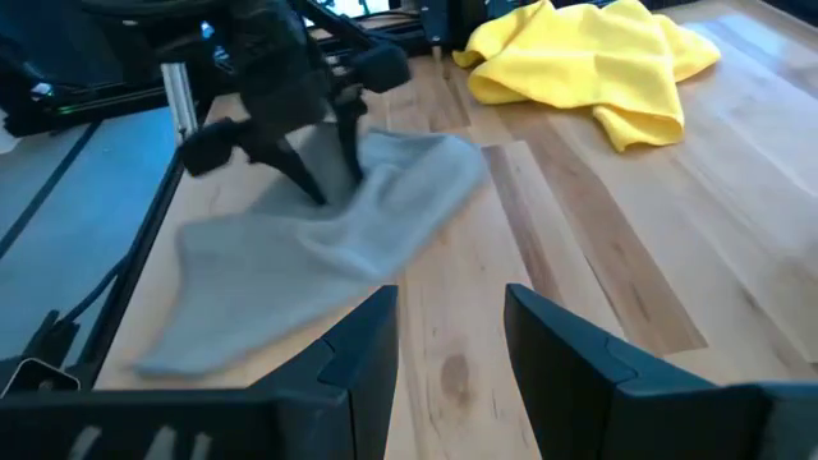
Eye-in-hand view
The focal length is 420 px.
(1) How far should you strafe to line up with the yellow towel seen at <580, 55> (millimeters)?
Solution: 162 mm right, more or less.
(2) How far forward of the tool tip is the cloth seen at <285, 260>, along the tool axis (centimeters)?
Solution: The cloth seen at <285, 260>: 21.6 cm.
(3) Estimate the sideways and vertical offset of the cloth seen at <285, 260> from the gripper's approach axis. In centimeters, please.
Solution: You'd move 11.8 cm left and 8.6 cm down.
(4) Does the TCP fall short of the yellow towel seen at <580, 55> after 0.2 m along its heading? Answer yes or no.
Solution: yes
